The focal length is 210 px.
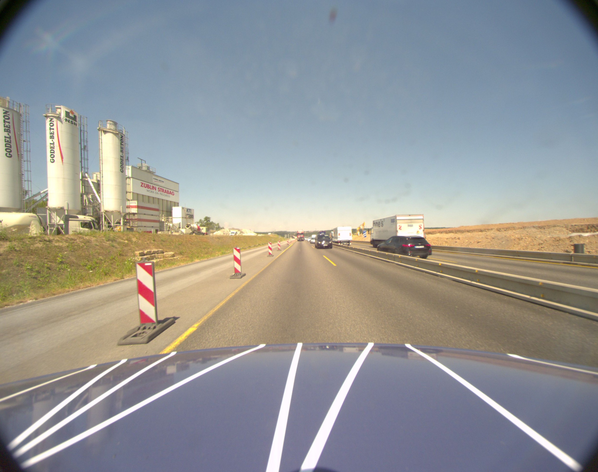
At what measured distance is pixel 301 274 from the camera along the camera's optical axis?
930 centimetres

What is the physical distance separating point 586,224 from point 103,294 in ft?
174

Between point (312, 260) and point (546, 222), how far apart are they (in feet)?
154

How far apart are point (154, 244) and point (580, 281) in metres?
24.8

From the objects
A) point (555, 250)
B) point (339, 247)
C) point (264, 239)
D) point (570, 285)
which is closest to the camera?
point (570, 285)

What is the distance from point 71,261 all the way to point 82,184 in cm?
2798

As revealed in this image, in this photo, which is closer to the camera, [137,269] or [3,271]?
[3,271]

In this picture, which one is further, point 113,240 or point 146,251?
point 146,251

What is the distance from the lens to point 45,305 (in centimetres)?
593

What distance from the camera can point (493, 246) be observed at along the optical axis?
18.3m

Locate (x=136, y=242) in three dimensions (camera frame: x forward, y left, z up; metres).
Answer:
(16.87, 13.18, -0.35)

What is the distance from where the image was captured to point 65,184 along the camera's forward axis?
1075 inches

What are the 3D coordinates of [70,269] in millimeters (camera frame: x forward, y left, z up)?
(10451, 11417, -1555)

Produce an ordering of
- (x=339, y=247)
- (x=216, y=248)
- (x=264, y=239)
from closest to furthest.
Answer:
(x=339, y=247) → (x=216, y=248) → (x=264, y=239)

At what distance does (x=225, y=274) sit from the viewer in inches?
396

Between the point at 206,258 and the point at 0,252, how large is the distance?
11.0m

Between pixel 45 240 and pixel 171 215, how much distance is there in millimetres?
52090

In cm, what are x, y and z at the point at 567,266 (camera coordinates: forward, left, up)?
(934, -1191, -124)

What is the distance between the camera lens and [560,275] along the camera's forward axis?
7.83 metres

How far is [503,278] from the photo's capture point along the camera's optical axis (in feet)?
24.7

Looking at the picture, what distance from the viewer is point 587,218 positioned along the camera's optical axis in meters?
31.1

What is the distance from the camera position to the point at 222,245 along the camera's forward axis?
32.1 meters

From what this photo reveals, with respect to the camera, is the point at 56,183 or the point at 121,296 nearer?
the point at 121,296
